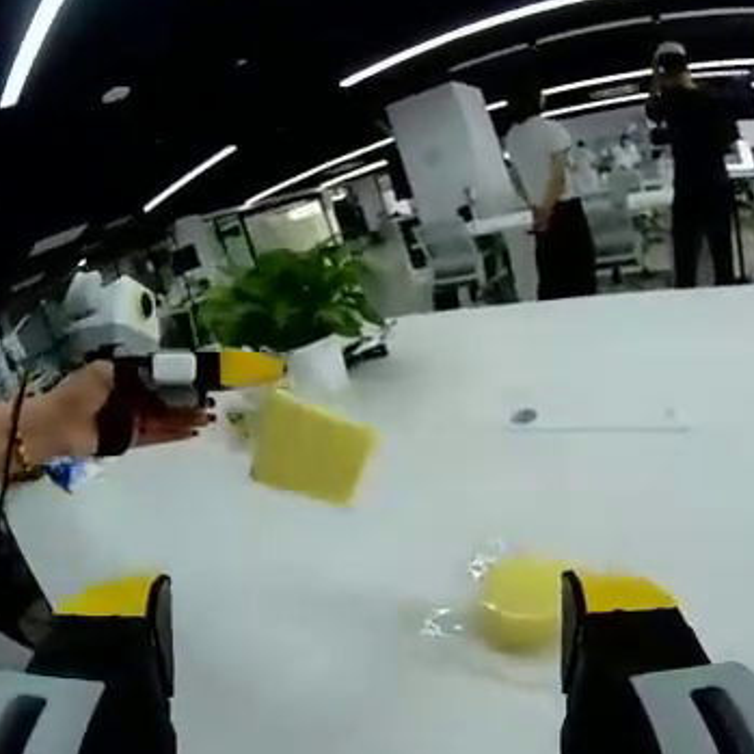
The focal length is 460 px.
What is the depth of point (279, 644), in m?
0.38
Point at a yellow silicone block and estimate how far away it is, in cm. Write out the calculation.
Pixel: (312, 452)
Endpoints: (254, 429), (362, 474)
Span in the image = √((362 − 254)² + (474 − 429)²) = 117 px
Actual span ≈ 8.7 cm
Depth = focal length × actual span / span in the image = 460 × 8.7 / 117 = 34.2 cm
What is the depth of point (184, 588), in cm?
48.8
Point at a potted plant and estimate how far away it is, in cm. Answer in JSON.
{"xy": [288, 305], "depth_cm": 79.8}
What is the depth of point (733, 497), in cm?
33.6
